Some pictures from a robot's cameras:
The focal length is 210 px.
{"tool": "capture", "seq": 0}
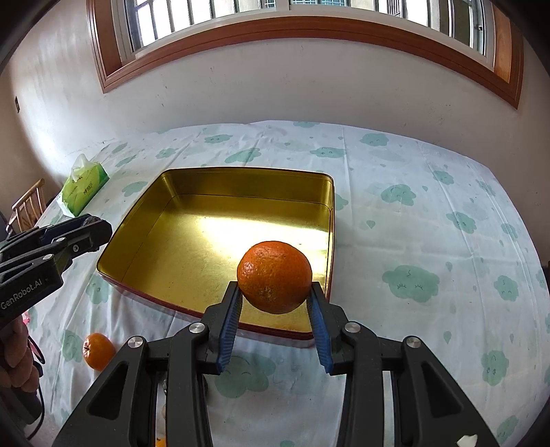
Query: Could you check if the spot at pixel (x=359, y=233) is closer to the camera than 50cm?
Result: Yes
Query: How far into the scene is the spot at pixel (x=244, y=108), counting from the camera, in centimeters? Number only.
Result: 55.0
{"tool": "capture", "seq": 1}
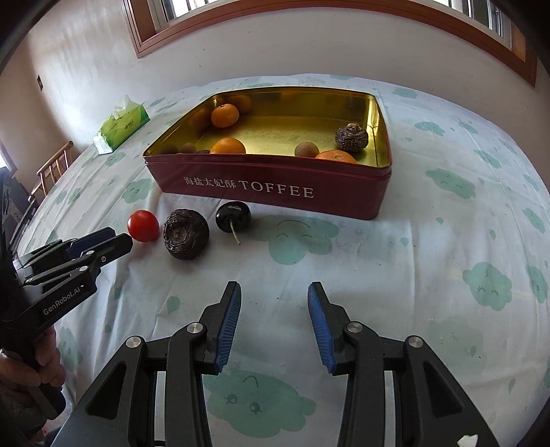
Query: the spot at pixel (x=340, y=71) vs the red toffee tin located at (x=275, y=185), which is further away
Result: spot at pixel (x=340, y=71)
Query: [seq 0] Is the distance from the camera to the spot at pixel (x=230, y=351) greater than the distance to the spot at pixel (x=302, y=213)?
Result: No
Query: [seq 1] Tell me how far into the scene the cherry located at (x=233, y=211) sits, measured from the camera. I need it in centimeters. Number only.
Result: 15.5
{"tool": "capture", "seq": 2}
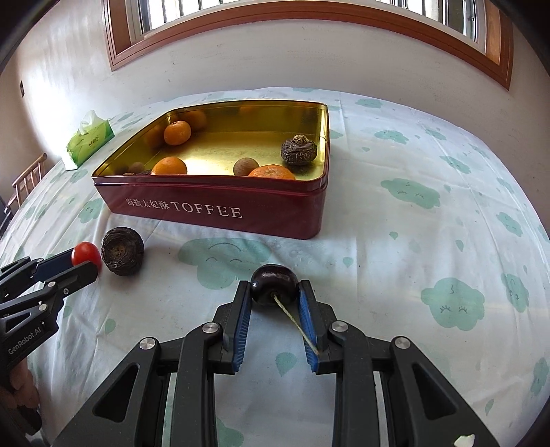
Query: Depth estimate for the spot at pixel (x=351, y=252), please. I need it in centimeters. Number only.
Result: 14.5
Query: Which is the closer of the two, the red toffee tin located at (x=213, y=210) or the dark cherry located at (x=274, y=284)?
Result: dark cherry
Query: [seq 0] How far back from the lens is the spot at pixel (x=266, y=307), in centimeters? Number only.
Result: 10.6
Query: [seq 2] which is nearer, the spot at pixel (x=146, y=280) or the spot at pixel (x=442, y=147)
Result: spot at pixel (x=146, y=280)
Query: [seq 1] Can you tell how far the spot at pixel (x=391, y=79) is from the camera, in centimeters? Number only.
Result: 42.6
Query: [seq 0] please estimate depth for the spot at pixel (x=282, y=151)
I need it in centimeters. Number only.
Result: 36.3
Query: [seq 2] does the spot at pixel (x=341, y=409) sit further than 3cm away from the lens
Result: Yes
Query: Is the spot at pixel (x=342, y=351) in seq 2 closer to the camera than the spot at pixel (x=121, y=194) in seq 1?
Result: Yes
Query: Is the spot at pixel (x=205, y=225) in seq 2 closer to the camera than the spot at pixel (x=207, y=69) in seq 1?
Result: Yes
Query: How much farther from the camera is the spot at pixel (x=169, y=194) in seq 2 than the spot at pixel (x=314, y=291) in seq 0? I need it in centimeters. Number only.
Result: 3.6
